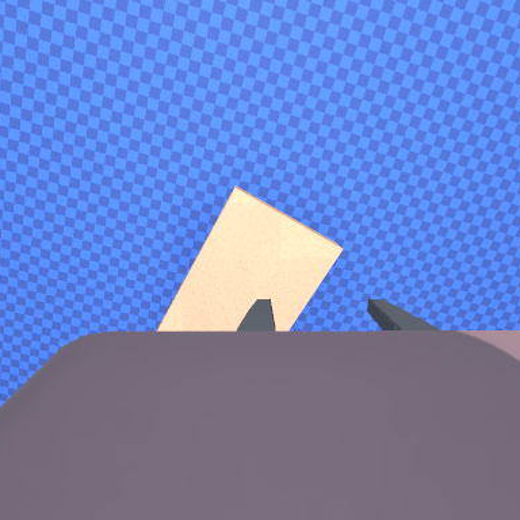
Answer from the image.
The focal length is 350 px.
the surface at x=332, y=65 vert. offset from the tool axis, wrist cam (cm; positive means down):
-12.9
the box seen at x=251, y=268 depth along approach from the gripper tips (cm):
17.5
the box seen at x=251, y=268 lateral side relative to the gripper:
left
the surface at x=332, y=65 approach depth from fingertips (cm):
19.2
the surface at x=332, y=65 horizontal side vs hand:
right
